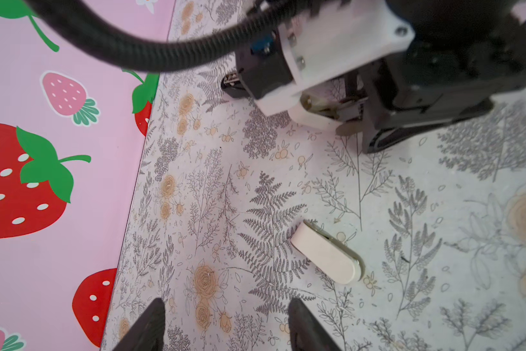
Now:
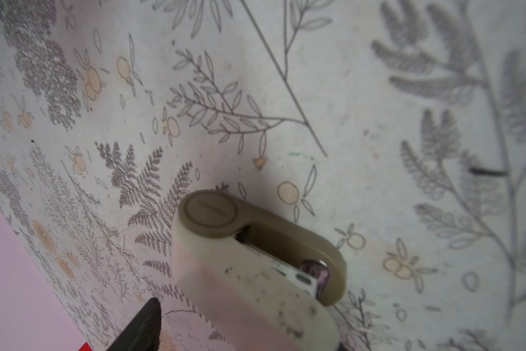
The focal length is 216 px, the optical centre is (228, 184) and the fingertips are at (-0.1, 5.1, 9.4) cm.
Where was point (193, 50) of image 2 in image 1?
[334, 174]
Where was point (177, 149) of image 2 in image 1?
[303, 197]
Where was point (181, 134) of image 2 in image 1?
[310, 193]
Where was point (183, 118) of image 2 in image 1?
[314, 189]
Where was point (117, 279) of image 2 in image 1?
[206, 234]
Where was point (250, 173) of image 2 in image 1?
[330, 222]
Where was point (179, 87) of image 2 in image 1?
[320, 179]
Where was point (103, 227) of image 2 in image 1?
[227, 204]
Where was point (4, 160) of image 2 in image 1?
[186, 140]
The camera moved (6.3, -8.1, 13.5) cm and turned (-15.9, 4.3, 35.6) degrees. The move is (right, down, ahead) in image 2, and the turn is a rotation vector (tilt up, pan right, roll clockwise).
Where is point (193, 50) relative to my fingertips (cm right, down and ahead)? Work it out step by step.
In image 1: (334, 174)
Lens distortion: small
Corrected for the turn = (334, 174) rotated by (15.9, -4.3, -35.6) degrees = (279, 56)
Shift in x = 279 - 193 = 86 px
Pixels from centre = 279 - 228 = 51 px
Depth = (focal length * move right - pixels from centre * move ahead) / shift = (216 * 6.3 - 51 * 13.5) / 86 = (1360.8 - 688.5) / 86 = 672.3 / 86 = 7.8 cm
Right of the camera ~ -1.3 cm
Down from the camera ~ -4.5 cm
From the fingertips = (right, down, depth) - fingertips = (-1.3, -4.5, 7.8) - (-0.1, 5.1, 9.4) = (-1.2, -9.6, -1.6) cm
Would closing now pinch that exact spot? no
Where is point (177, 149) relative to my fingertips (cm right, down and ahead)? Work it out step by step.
In image 1: (303, 197)
Lens distortion: small
Corrected for the turn = (303, 197) rotated by (15.9, -4.3, -35.6) degrees = (264, 97)
Shift in x = 264 - 177 = 87 px
Pixels from centre = 264 - 228 = 36 px
Depth = (focal length * move right - pixels from centre * move ahead) / shift = (216 * 6.3 - 36 * 13.5) / 87 = (1360.8 - 486) / 87 = 874.8 / 87 = 10.1 cm
Right of the camera = (x - centre x) * depth / focal length = (177 - 228) * 10.1 / 216 = -2.4 cm
Down from the camera = (y - centre y) * depth / focal length = (149 - 184) * 10.1 / 216 = -1.6 cm
From the fingertips = (right, down, depth) - fingertips = (-2.4, -1.6, 10.1) - (-0.1, 5.1, 9.4) = (-2.3, -6.7, 0.7) cm
Would closing now pinch that exact spot? no
